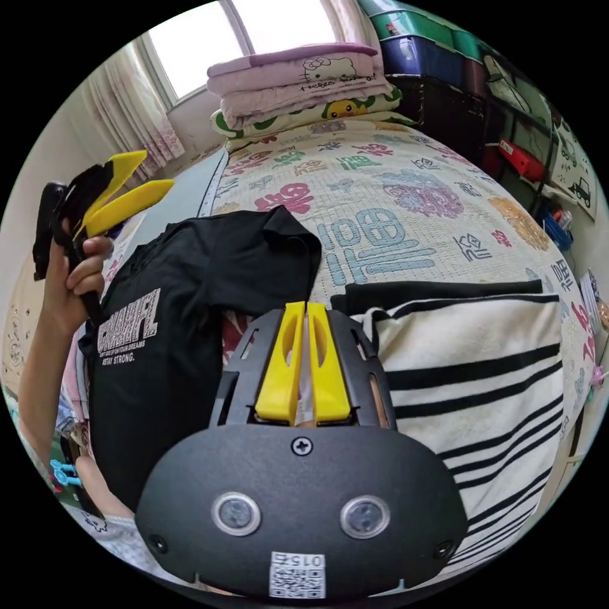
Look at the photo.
Taking the spot at <434, 332> as the reference, the spot at <397, 286> is farther away by 4.3 centimetres.
The spot at <179, 420> appears at a camera distance of 20.2 centimetres.
Comparing the spot at <372, 291> with the spot at <169, 412>, the object at greater depth is the spot at <169, 412>.
Seen from the camera, the spot at <188, 280> lies at a depth of 31.8 centimetres.
From the viewpoint of this photo, the spot at <210, 285> is 29.8 centimetres away.
